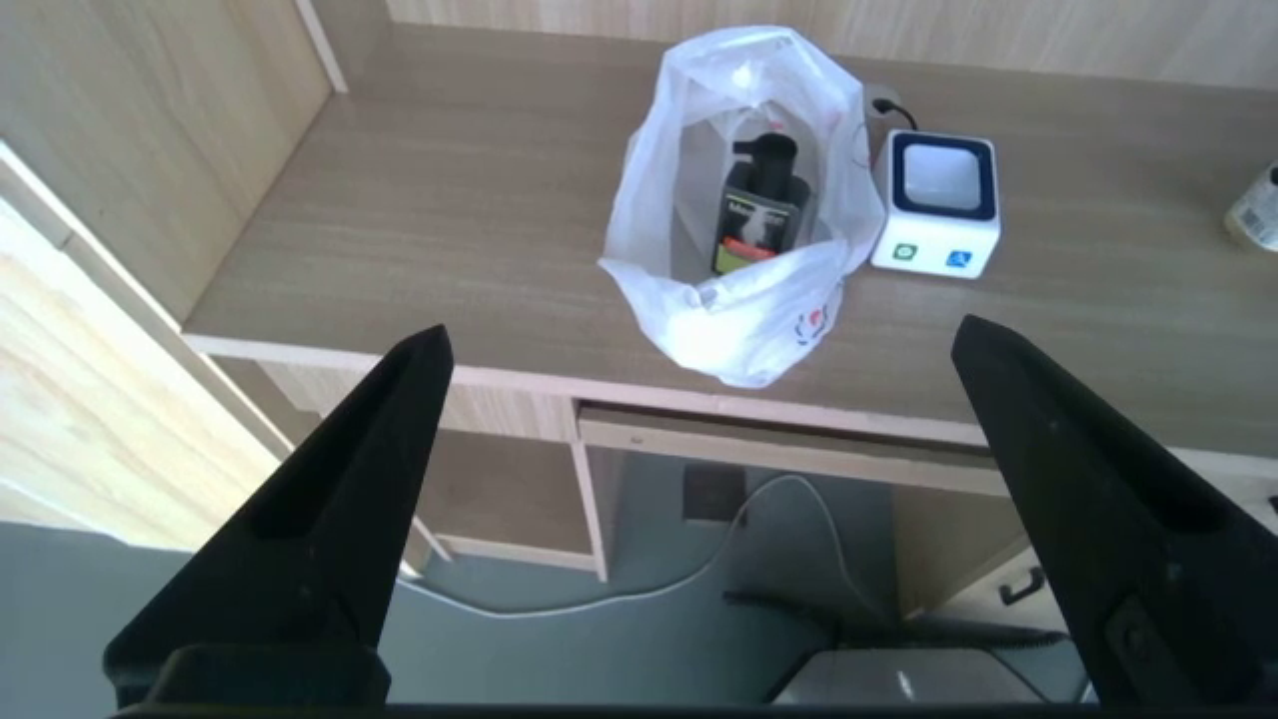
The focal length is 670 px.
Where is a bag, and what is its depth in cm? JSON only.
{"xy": [751, 82], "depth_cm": 63.2}
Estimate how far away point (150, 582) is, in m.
1.143
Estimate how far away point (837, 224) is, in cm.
53.7
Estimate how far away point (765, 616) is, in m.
1.100
